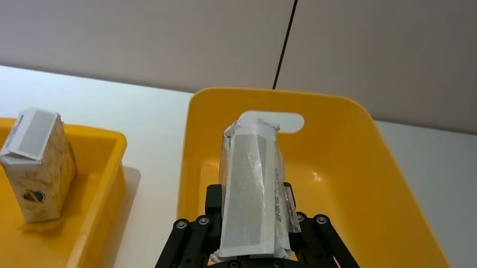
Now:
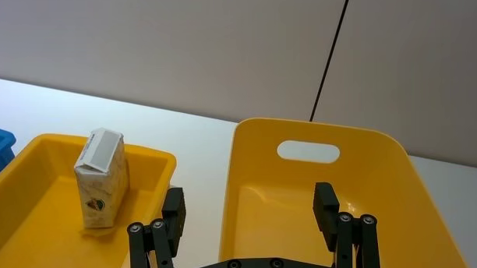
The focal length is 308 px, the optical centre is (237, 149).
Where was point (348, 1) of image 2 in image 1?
out of view
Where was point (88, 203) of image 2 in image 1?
[24, 196]
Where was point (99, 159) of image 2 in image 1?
[30, 145]
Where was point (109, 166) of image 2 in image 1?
[43, 152]
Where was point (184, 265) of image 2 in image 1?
[144, 252]
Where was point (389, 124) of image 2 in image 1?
[352, 88]
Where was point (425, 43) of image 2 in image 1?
[389, 0]
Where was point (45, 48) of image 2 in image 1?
out of view
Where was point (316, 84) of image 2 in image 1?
[278, 48]
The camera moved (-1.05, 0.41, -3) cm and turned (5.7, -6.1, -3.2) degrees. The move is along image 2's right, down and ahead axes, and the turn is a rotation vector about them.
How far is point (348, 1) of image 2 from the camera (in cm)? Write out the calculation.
Match in image 1: out of view, so can't triangulate
Estimated depth ≈ 40.2 cm
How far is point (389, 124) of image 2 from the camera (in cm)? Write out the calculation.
Match in image 1: (352, 88)
Lens distortion: small
Without the rotation = (352, 88) rotated by (-5.7, 6.1, 3.2) degrees = (392, 125)
Shift in x = 392 - 389 = 3 px, too small to triangulate
Estimated depth ≈ 52.4 cm
